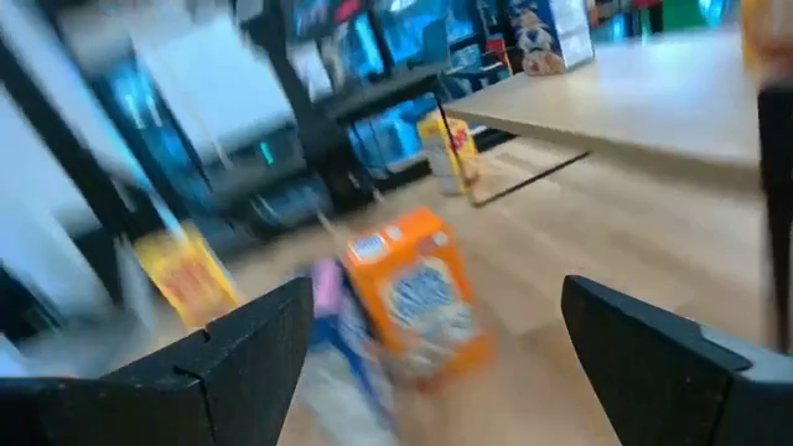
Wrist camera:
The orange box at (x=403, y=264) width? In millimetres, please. Approx. 73 mm.
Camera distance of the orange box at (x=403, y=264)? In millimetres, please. Approx. 275 mm.
